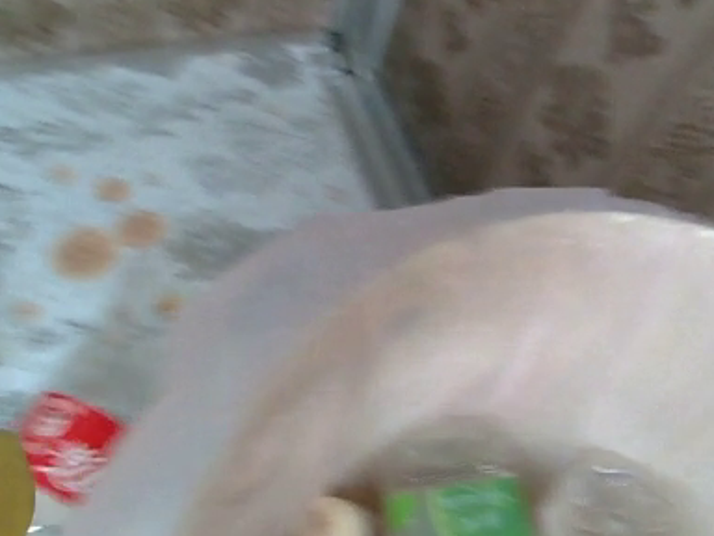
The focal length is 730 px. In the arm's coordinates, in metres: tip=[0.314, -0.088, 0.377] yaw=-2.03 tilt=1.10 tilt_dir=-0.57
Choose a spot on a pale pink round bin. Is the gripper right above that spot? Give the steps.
Pale pink round bin: at (618, 294)
Going straight down, the gripper lands: below the image
Error right in the image ~ 0.100 m
Error up in the image ~ 0.086 m
Image right, in the arm's axes = (cos(yaw), sin(yaw)) = (cos(-2.03), sin(-2.03)) = (-0.443, -0.896)
Image up, in the arm's axes = (-sin(yaw), cos(yaw)) = (0.896, -0.443)
Move = error right * image right + error up * image up = 0.100 * (-0.443, -0.896) + 0.086 * (0.896, -0.443) = (0.033, -0.128) m
New position = tip + move = (0.314, -0.088) + (0.033, -0.128) = (0.347, -0.216) m
Distance to move = sqrt(0.033**2 + (-0.128)**2) = 0.132 m
Lined up (within 0.02 m)? 0.132 >= 0.02, so no
